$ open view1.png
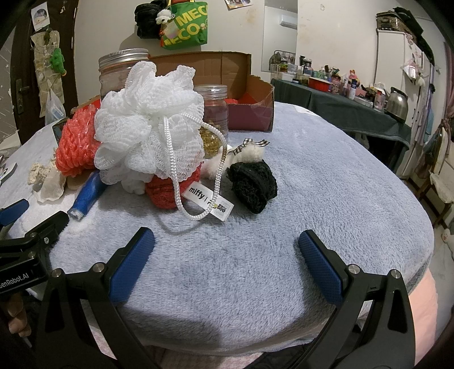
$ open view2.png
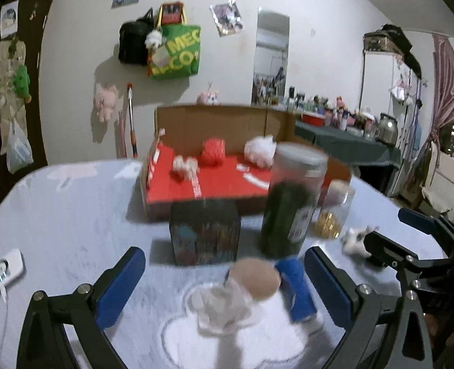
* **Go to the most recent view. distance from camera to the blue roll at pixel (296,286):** 0.162 metres.
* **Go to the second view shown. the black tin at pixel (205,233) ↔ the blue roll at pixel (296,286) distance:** 0.105 metres.
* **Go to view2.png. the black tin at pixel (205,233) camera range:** 0.177 metres.
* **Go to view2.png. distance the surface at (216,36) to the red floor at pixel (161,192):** 1.349 metres.
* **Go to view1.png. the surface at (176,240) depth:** 0.097 metres.
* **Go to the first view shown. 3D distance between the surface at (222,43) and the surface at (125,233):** 1.450 metres.
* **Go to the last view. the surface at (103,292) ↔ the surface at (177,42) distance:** 1.255 metres.
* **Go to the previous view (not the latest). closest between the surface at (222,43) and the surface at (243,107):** The surface at (243,107).
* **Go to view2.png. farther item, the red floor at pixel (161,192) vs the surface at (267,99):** The surface at (267,99).
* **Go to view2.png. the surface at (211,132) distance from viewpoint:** 0.473 metres.
